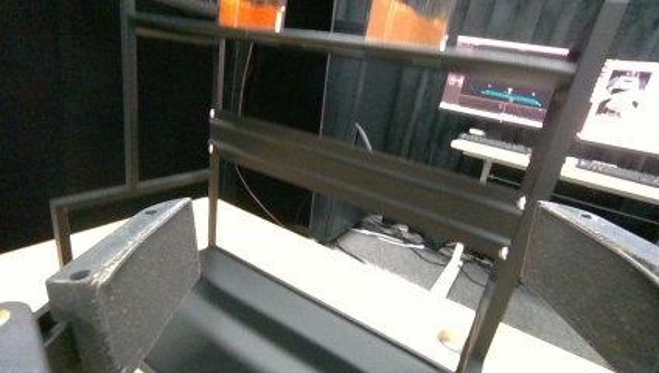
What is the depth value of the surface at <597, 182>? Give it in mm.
1207 mm

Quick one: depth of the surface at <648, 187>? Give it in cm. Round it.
122 cm

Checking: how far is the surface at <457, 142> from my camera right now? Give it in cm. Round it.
159 cm

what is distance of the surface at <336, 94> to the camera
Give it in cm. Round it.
175 cm

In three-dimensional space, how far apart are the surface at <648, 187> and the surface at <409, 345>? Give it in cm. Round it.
141 cm

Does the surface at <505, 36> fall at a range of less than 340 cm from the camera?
Yes

